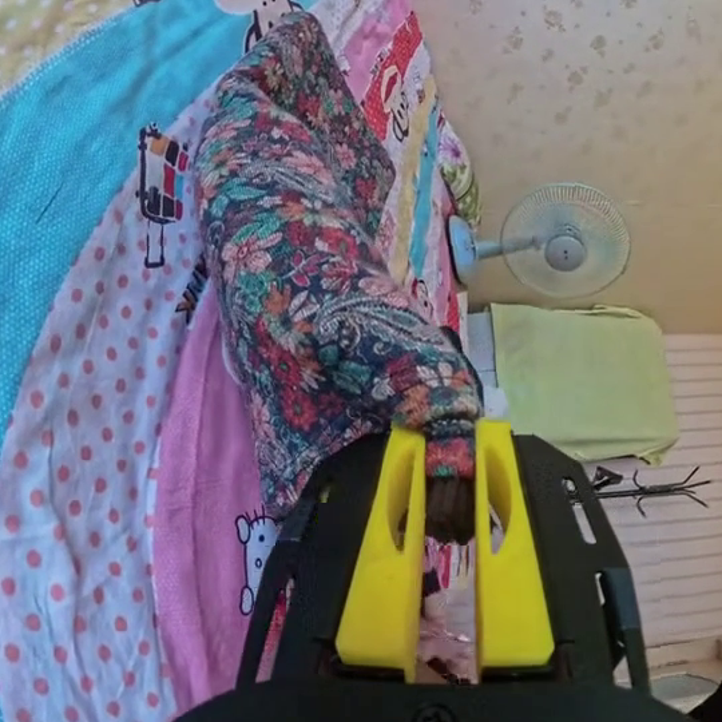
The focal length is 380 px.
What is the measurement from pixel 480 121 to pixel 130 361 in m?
1.509

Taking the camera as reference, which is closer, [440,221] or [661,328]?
[440,221]

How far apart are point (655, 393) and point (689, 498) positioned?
2.350ft

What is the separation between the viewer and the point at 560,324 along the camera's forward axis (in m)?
2.039

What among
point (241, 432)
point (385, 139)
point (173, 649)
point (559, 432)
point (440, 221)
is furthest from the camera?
point (559, 432)

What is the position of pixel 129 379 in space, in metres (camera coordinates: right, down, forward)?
(-0.154, 0.006, 0.230)

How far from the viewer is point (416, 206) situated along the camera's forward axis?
3.038ft

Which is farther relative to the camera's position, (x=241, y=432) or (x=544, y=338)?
(x=544, y=338)

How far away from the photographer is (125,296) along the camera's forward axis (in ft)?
0.758

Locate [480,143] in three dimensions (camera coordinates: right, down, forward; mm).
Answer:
(428, -896, 1363)

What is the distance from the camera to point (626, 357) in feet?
6.268

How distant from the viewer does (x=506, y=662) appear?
48mm

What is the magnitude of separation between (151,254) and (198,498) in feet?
0.579

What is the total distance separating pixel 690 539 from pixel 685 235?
1802mm

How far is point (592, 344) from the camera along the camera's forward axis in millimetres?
1963

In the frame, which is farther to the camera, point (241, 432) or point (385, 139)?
point (385, 139)

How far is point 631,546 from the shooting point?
161.0 centimetres

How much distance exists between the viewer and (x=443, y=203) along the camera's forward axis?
3.947 ft

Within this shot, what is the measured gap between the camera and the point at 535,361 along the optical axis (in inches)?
77.82

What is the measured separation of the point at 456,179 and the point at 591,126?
0.608 meters

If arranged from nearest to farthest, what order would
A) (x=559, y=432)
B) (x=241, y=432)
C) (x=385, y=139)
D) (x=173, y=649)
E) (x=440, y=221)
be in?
(x=173, y=649) < (x=241, y=432) < (x=385, y=139) < (x=440, y=221) < (x=559, y=432)

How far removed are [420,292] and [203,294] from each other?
2.135ft

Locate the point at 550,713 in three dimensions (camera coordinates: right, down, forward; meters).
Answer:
(0.025, 0.050, 0.033)
